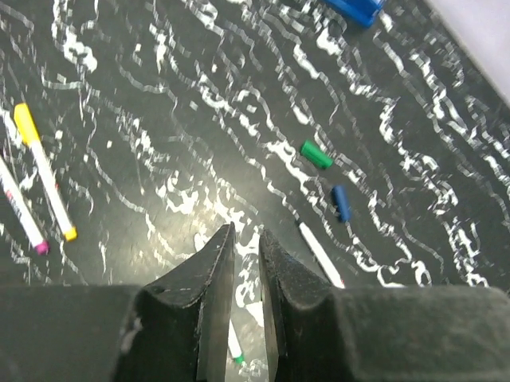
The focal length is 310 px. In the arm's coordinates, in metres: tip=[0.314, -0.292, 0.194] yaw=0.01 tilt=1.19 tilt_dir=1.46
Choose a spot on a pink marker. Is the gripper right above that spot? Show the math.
Pink marker: at (14, 196)
Going straight down, the gripper lands at: (199, 262)
Error right in the picture ≈ -0.171 m
Error up in the picture ≈ 0.052 m
Picture right, in the arm's axes = (cos(yaw), sin(yaw)) = (cos(0.01), sin(0.01)) = (1.000, 0.010)
Picture up, in the arm's axes = (-sin(yaw), cos(yaw)) = (-0.010, 1.000)
Move = error right * picture right + error up * picture up = -0.171 * (1.000, 0.010) + 0.052 * (-0.010, 1.000) = (-0.172, 0.050) m
Target = tip + move = (0.314, -0.292) + (-0.172, 0.050) = (0.142, -0.242) m
Length of the move = sqrt((-0.172)^2 + 0.050^2) = 0.179 m
Lined up (within 0.02 m)? 0.179 >= 0.02, so no
